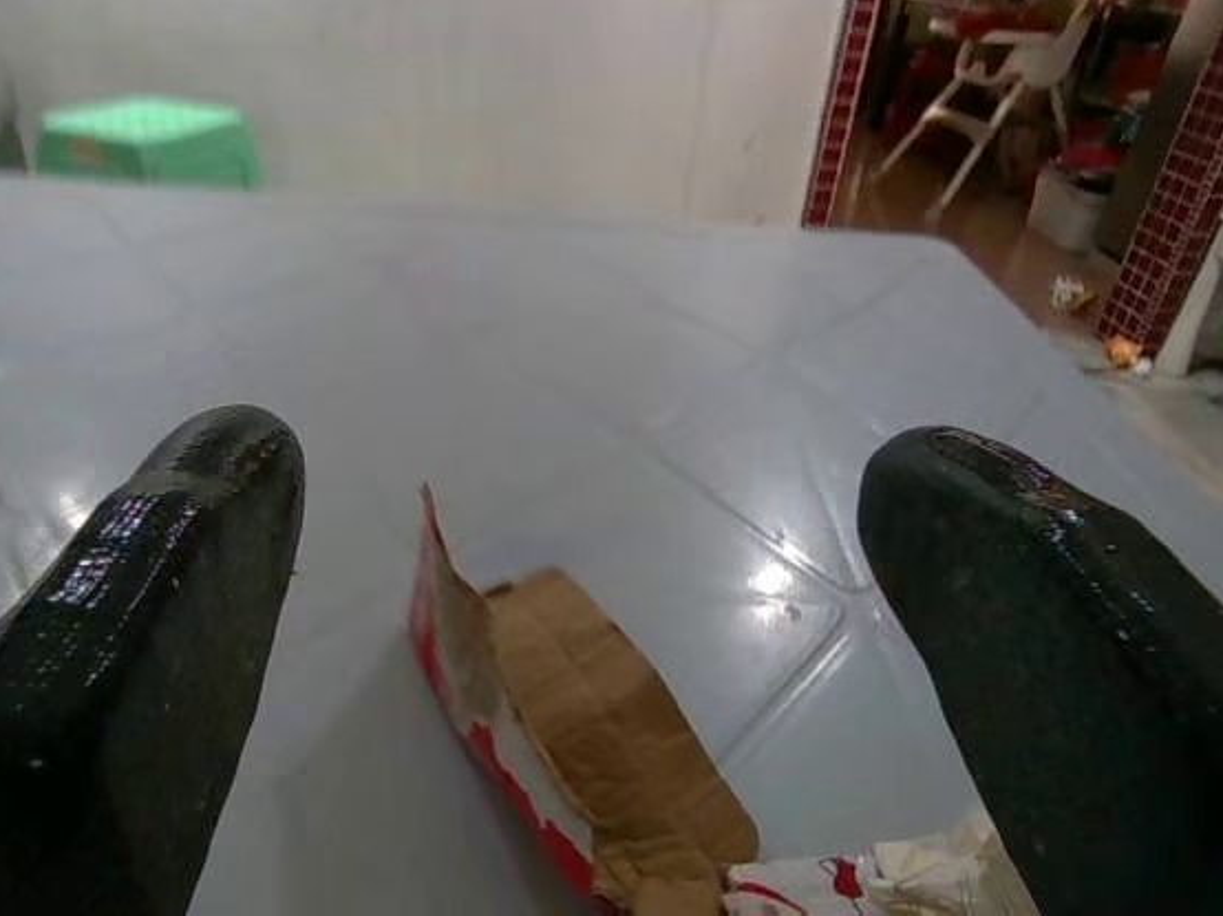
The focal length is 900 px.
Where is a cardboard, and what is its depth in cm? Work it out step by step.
Pixel: (550, 694)
Edges: (486, 766), (638, 649)
Span in the image = sqrt((638 - 486)^2 + (766 - 649)^2) = 192 px
Physical span ≈ 4.9 cm
Distance = focal length * physical span / span in the image = 900 * 4.9 / 192 = 23.0 cm
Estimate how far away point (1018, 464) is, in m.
0.09
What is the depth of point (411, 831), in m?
0.21
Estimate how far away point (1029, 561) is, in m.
0.08
